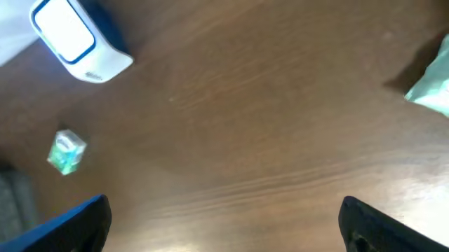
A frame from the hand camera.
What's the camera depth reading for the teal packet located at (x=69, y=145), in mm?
429 millimeters

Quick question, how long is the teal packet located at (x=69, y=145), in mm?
80 millimeters

